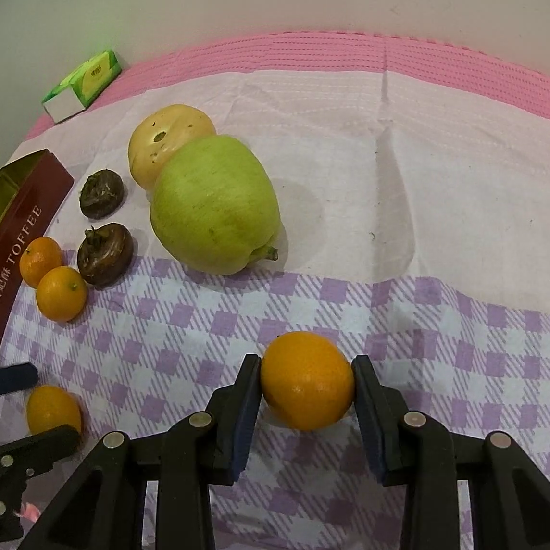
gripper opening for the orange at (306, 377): 3.2 centimeters
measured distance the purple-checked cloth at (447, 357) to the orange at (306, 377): 6.2 centimeters
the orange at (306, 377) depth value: 9.8 centimeters
